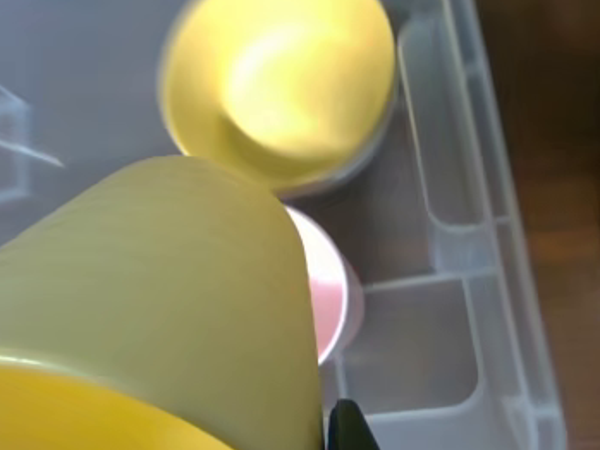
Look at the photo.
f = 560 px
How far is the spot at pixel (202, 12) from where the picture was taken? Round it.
29 centimeters
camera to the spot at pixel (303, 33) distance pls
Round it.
31 centimeters
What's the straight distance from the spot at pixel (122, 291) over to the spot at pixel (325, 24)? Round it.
25 centimeters
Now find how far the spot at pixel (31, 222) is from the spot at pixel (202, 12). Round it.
19 centimeters
